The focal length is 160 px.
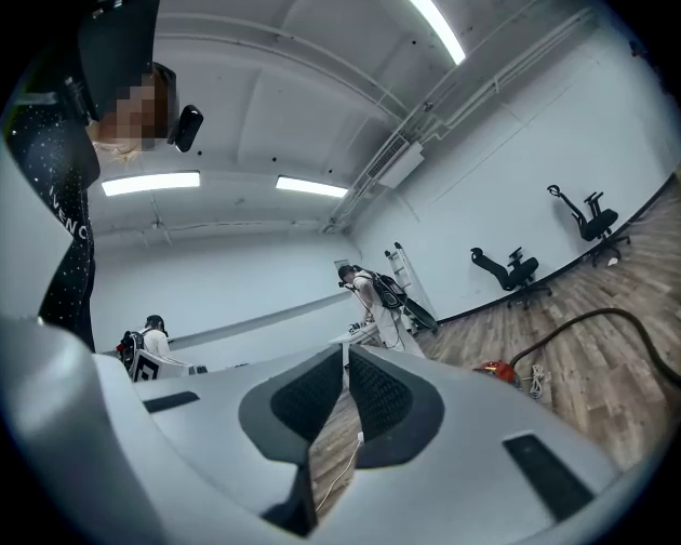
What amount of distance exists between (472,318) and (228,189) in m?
4.743

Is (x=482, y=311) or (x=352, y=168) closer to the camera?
(x=482, y=311)

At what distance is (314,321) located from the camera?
3202mm

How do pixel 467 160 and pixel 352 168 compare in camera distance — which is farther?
pixel 352 168

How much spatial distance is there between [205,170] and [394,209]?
3.615 m

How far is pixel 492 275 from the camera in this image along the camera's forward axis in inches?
87.16

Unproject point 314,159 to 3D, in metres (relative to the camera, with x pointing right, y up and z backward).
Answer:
(-0.474, 2.007, -2.540)

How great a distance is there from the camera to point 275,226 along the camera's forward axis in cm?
337.7

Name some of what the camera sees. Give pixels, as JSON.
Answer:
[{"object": "hose", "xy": [606, 311]}, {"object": "vacuum cleaner", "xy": [496, 369]}]

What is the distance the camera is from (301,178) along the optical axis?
214.2 centimetres

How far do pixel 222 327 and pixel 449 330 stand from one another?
3874 mm

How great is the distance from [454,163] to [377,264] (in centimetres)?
280.6

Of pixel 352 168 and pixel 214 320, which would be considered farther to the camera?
pixel 352 168

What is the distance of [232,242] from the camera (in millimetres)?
2904

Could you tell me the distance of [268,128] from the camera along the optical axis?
175.0 centimetres

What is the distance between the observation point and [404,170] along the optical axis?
8.904 feet

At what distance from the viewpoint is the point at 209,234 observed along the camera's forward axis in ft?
8.646

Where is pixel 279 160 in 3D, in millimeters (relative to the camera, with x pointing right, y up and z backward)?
(-1014, 1850, -2298)
